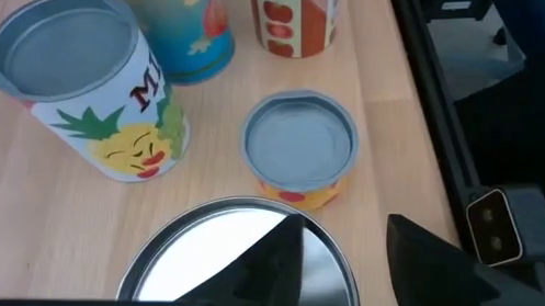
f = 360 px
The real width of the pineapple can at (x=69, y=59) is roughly 6 centimeters.
